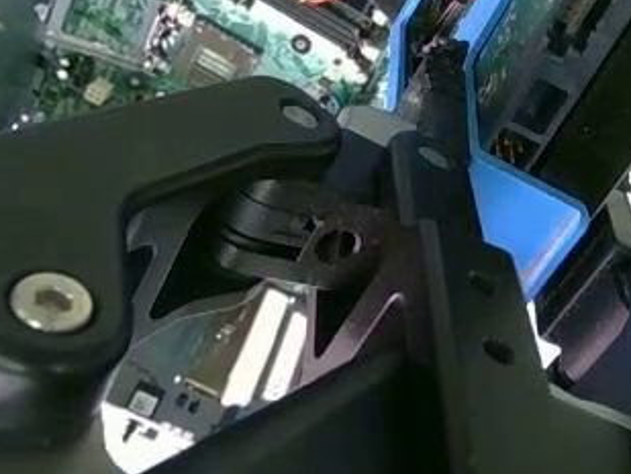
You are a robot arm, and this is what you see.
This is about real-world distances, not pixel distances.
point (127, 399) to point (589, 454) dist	15.0 inches
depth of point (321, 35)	17.9 inches
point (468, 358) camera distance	3.1 inches
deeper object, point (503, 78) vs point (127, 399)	point (127, 399)
